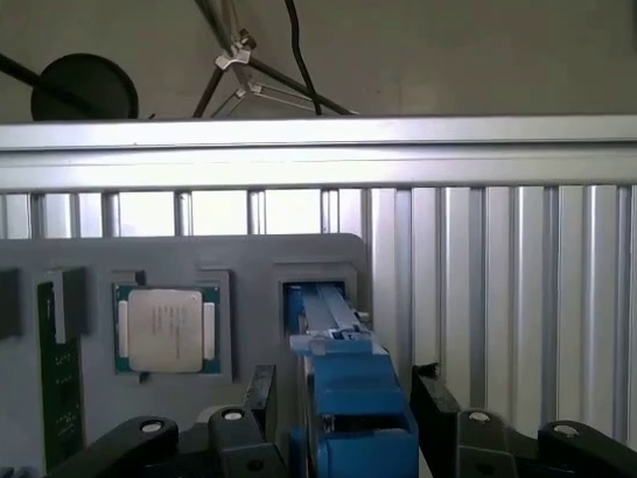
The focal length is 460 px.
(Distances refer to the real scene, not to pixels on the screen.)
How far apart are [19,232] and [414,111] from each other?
0.939 metres

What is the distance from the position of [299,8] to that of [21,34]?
63.5 cm

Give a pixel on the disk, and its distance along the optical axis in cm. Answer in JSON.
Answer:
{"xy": [359, 433], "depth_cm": 9.0}

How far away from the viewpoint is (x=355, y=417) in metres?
0.093

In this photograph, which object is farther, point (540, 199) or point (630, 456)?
point (540, 199)

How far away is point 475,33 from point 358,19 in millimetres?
270

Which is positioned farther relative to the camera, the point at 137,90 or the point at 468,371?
the point at 137,90

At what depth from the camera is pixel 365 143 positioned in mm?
245

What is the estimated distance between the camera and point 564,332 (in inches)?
9.92

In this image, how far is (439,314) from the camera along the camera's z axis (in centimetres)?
25.0

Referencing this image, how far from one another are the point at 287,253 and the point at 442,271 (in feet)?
0.279

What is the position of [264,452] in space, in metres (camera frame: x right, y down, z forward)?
(-0.010, 0.039, 0.082)

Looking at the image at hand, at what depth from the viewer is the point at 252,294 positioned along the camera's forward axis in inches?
9.36

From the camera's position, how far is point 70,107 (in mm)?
981

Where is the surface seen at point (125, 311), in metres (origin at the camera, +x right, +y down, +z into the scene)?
(-0.096, 0.036, 0.225)

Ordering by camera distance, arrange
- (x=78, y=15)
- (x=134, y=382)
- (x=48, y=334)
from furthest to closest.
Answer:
(x=78, y=15), (x=134, y=382), (x=48, y=334)

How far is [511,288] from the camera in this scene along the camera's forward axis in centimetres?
25.0

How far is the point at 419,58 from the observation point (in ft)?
3.422
